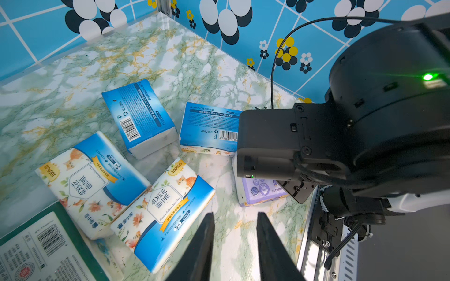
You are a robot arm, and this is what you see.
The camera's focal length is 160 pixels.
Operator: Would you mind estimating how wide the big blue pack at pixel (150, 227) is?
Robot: roughly 88 mm
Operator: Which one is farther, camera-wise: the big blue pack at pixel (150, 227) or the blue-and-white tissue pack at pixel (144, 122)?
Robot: the blue-and-white tissue pack
